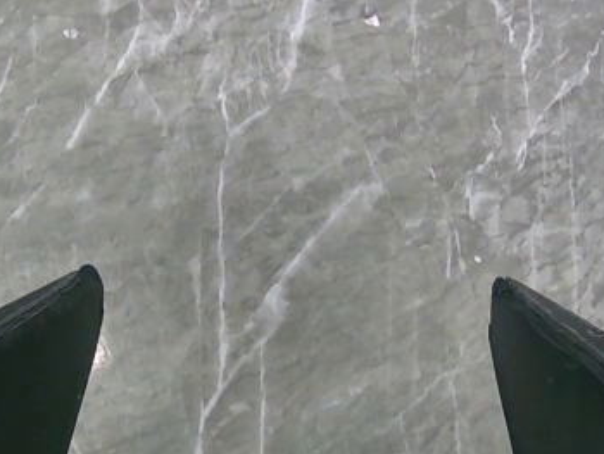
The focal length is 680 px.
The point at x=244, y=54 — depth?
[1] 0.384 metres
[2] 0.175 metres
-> 1
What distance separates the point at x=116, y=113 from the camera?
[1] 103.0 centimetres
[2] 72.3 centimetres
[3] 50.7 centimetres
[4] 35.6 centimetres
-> 4
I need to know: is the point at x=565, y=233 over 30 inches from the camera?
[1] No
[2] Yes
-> 1
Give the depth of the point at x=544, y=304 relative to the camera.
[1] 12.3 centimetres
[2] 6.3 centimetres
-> 1
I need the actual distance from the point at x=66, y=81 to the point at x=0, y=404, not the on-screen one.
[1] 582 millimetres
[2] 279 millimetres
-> 2
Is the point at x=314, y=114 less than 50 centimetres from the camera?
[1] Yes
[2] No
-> 1
